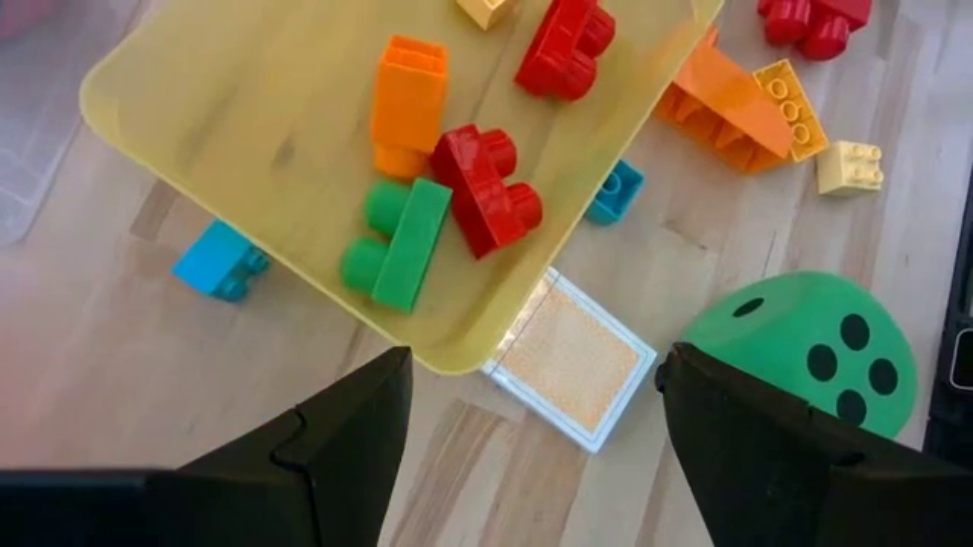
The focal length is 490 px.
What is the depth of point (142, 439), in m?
0.226
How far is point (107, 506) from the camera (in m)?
0.036
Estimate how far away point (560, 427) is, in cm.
25.5
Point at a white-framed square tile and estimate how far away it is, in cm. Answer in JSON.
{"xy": [570, 357], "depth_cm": 26.1}
